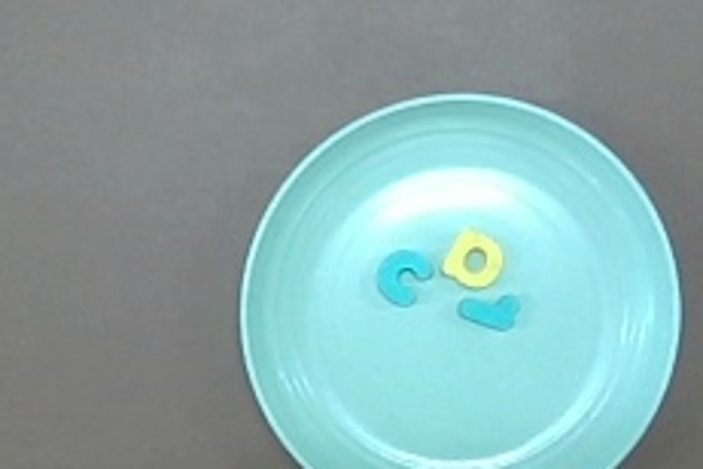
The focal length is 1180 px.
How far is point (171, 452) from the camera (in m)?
0.562
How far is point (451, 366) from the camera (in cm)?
55.3
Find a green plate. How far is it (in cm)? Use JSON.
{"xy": [464, 306], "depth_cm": 54.9}
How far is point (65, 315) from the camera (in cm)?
55.8
